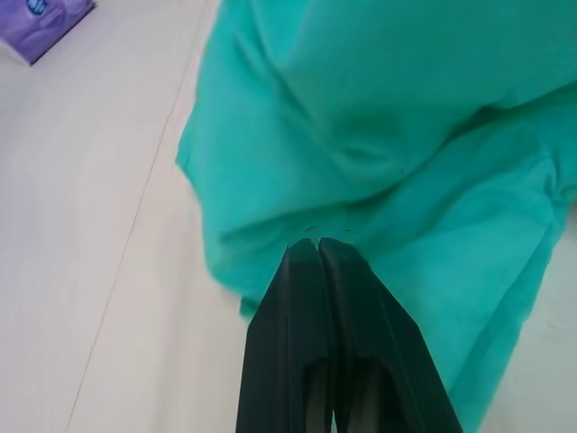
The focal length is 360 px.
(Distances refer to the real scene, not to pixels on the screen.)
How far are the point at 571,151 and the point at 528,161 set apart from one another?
14 mm

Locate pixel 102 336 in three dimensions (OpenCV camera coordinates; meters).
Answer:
(-0.100, 0.064, 0.191)

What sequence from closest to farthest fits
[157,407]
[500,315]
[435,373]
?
[435,373], [500,315], [157,407]

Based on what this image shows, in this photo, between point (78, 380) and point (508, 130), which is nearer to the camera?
point (508, 130)

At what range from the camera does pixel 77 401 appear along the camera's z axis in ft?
0.581

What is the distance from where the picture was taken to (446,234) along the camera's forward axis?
0.118 metres

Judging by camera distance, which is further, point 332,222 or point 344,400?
point 332,222

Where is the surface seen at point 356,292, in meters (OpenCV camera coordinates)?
(0.013, 0.014, 0.069)

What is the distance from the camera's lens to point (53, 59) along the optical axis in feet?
1.200

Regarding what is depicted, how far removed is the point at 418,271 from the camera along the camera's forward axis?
11.3 cm

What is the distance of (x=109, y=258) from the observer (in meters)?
0.216

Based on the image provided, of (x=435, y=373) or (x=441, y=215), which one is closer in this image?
(x=435, y=373)

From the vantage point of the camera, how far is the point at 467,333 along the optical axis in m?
0.106

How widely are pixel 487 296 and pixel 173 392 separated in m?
0.136

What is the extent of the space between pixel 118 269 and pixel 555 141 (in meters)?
0.220

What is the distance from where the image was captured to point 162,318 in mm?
182

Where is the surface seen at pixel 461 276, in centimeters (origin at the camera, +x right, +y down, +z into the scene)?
(5.4, 1.8, 11.1)

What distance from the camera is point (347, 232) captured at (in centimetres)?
12.2

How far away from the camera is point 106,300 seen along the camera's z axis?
0.201 metres

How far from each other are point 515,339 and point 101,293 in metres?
0.203

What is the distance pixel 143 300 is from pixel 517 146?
0.187 meters

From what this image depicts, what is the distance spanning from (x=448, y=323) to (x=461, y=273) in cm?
1.6

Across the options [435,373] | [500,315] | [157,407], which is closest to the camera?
[435,373]
